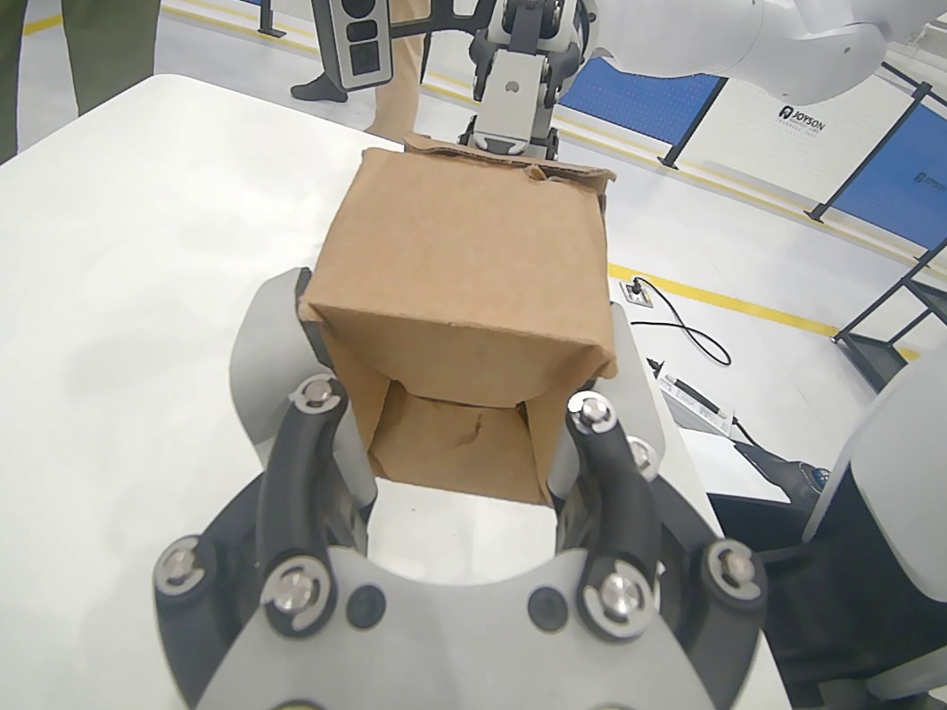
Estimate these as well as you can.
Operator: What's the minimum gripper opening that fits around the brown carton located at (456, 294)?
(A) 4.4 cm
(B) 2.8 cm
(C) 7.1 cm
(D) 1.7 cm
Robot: (C)
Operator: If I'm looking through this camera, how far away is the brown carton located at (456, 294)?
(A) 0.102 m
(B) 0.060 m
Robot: (A)
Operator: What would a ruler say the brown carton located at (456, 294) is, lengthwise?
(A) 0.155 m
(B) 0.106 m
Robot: (B)
